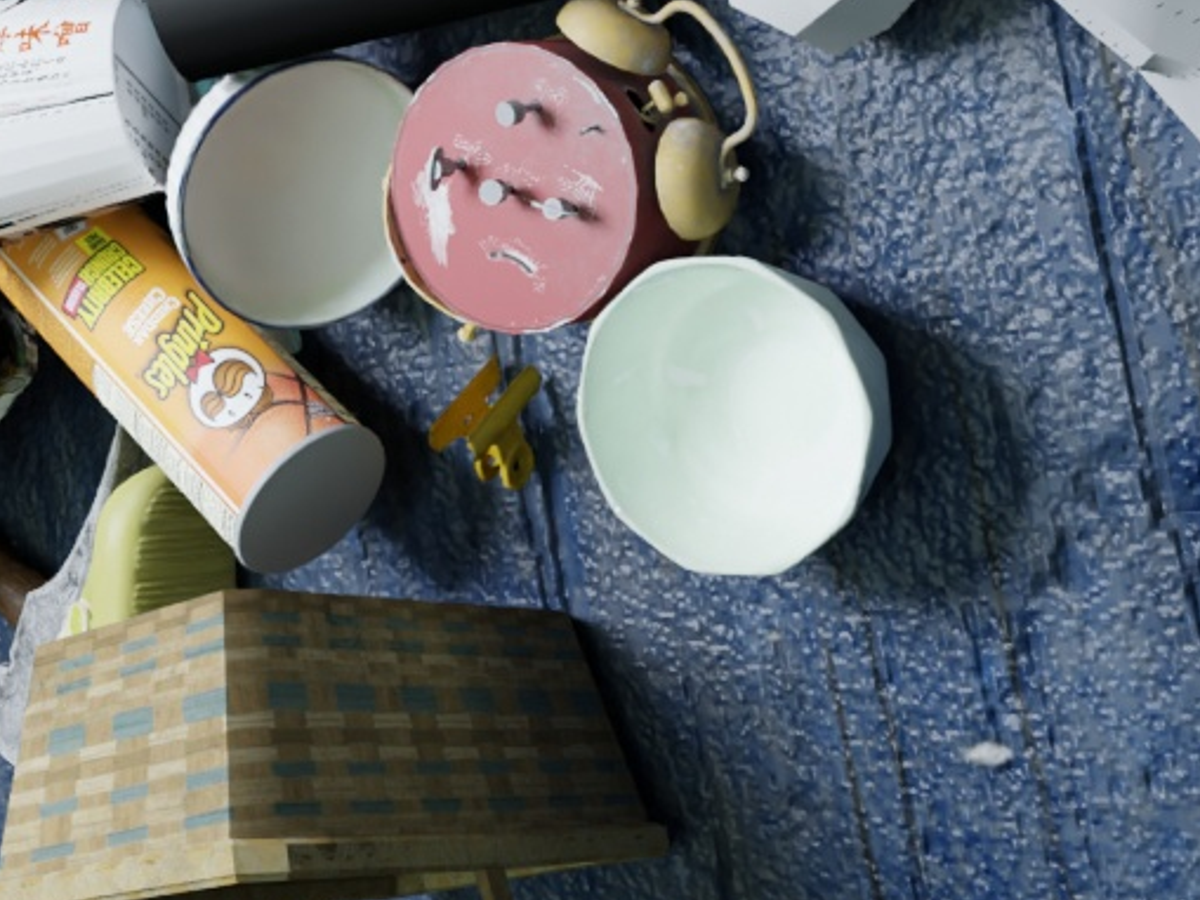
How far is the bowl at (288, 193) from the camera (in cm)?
90.4
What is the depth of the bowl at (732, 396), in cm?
79.5
